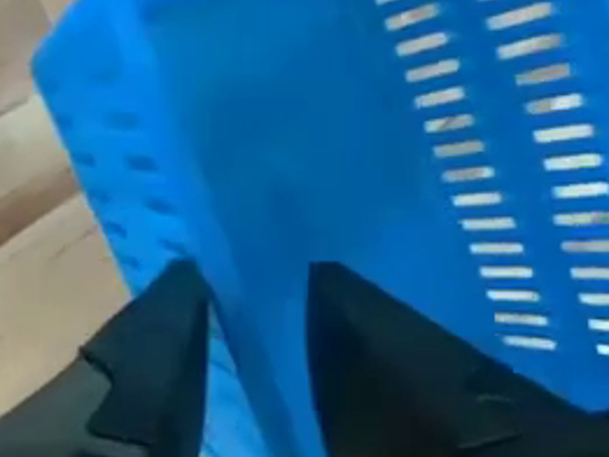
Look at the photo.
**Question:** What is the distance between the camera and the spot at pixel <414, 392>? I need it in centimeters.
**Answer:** 7 centimeters

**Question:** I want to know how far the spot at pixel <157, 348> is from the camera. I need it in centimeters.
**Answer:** 8 centimeters

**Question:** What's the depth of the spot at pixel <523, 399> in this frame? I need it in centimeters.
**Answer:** 7 centimeters

